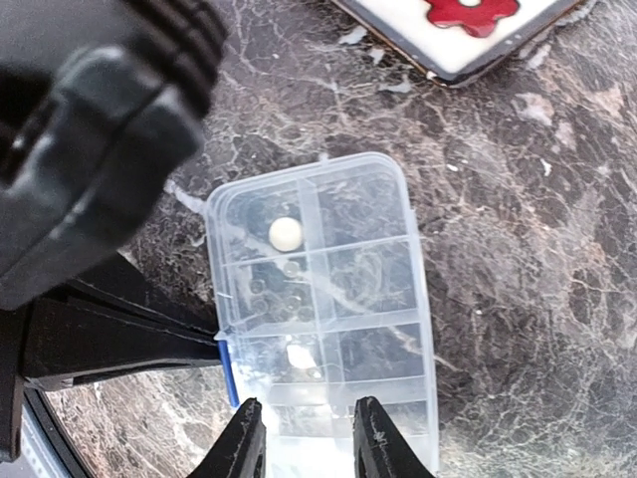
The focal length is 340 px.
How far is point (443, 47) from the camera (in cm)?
9.4
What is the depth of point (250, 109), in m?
0.13
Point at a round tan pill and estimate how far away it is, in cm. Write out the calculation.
Location: (286, 229)
Edges: (269, 234), (303, 234)
Size in pixels = 303 - 269 = 34 px
Physical size ≈ 1.3 cm
Distance = focal length * physical size / size in pixels = 340 * 1.3 / 34 = 13.0 cm
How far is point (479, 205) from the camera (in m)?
0.11
